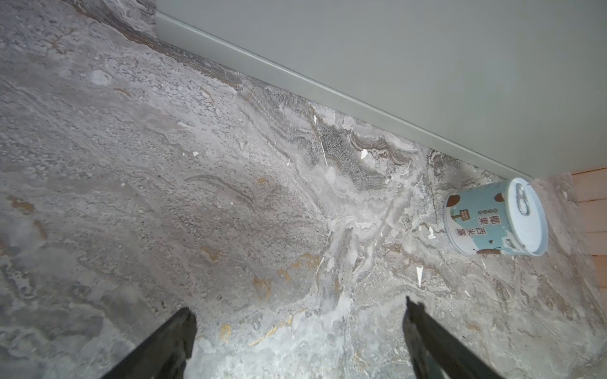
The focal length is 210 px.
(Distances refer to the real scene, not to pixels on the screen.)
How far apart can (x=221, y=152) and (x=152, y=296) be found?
9.7cm

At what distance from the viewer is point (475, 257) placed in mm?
270

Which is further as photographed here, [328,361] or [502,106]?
[502,106]

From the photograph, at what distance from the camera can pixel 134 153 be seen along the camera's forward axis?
0.449 ft

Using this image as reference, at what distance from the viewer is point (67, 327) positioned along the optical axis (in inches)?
4.32

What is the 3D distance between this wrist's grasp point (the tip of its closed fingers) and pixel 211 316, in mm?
73

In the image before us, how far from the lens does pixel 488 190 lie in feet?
0.743

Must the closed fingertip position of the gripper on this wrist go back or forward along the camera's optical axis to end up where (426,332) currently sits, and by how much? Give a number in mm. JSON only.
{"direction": "back", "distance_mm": 17}

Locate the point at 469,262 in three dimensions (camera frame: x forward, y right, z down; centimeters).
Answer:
(26.3, 21.3, 7.8)

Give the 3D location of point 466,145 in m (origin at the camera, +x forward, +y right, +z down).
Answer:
(0.265, 0.211, -0.058)

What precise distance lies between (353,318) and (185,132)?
7.55 inches

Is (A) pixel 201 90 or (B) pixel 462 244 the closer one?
(A) pixel 201 90

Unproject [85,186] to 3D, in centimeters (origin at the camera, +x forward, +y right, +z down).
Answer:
(12.4, -12.3, -0.5)

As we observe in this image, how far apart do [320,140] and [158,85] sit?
0.132 meters

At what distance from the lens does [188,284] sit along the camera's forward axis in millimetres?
136

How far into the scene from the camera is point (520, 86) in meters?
0.174

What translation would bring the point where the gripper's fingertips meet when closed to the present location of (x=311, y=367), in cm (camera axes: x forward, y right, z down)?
(6.4, 1.1, 6.9)

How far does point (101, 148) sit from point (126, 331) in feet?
0.335

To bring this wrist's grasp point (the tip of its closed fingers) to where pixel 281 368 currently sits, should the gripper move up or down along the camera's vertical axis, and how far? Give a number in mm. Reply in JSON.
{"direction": "down", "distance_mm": 62}

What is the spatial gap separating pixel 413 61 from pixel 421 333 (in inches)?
6.62

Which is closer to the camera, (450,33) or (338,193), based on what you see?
(450,33)

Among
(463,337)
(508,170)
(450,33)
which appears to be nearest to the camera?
(450,33)

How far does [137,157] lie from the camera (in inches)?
5.40

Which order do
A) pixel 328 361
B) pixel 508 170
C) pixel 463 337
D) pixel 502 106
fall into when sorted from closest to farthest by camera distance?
pixel 328 361 < pixel 502 106 < pixel 463 337 < pixel 508 170

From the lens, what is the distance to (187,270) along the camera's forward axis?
5.39 inches

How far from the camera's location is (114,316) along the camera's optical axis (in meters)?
0.118
